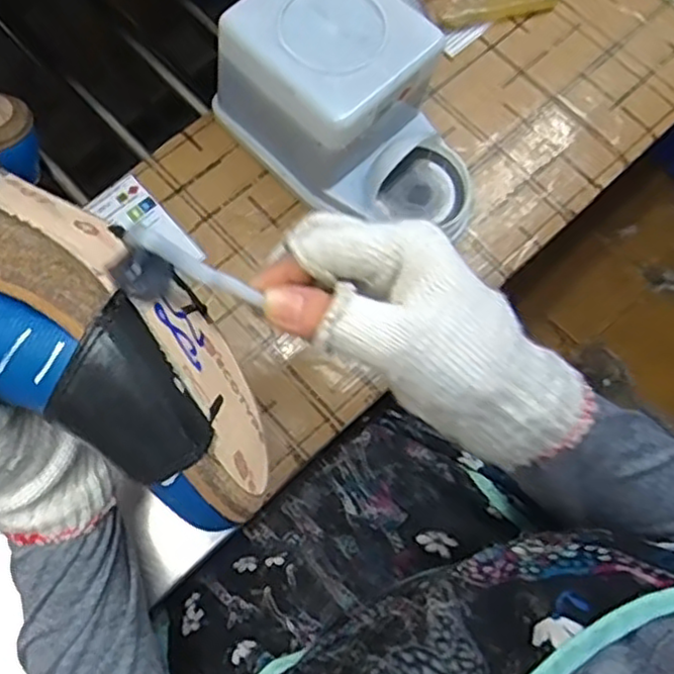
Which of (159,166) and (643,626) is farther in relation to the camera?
(159,166)

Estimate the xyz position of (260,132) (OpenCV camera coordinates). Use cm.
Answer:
(-5.6, -14.3, 47.7)

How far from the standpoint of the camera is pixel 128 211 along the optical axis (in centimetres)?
47.1

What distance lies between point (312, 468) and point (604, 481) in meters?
0.226

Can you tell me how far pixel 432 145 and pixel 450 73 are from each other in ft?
0.305

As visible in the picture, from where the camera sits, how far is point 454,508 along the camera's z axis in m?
0.512

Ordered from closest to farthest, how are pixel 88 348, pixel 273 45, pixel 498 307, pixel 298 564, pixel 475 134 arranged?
pixel 88 348, pixel 498 307, pixel 273 45, pixel 298 564, pixel 475 134

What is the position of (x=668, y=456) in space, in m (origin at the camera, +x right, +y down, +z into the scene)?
(0.143, 0.052, 0.351)

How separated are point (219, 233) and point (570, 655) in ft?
1.086

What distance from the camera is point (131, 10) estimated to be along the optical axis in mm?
878

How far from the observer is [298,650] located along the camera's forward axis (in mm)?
410

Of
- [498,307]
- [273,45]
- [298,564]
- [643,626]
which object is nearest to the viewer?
[643,626]

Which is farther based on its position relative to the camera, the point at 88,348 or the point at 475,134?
the point at 475,134

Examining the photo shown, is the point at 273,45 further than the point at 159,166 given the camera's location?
No

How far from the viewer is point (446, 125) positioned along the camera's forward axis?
53.9 centimetres

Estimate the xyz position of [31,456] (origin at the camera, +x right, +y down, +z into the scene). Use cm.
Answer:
(-12.1, 4.7, 26.0)

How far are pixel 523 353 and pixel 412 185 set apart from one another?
8.44 inches

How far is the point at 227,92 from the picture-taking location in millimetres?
465

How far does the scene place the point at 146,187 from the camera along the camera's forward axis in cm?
48.0

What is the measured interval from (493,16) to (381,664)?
1.592 ft

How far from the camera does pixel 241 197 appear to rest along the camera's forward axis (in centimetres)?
48.9

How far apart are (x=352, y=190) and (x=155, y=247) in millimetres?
266

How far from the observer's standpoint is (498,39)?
560mm
